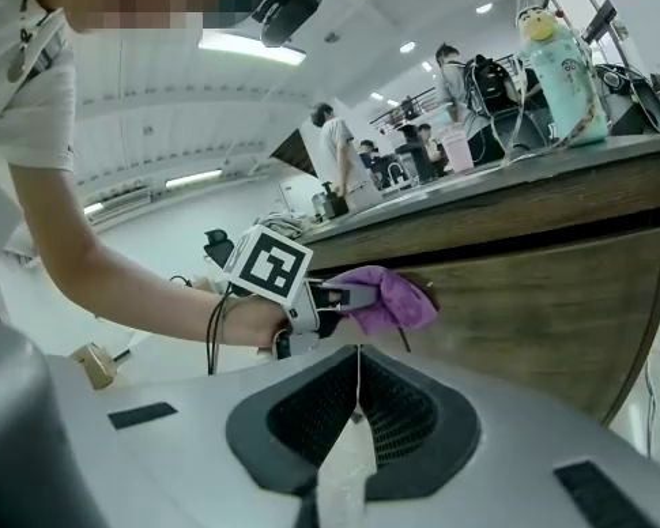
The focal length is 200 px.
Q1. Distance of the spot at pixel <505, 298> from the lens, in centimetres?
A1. 19.6 centimetres

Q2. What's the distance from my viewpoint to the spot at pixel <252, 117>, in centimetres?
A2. 302.8 centimetres

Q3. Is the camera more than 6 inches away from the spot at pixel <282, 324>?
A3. Yes

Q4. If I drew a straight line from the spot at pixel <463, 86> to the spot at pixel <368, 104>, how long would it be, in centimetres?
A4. 285.3 centimetres

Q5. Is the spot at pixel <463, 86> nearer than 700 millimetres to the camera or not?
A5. No

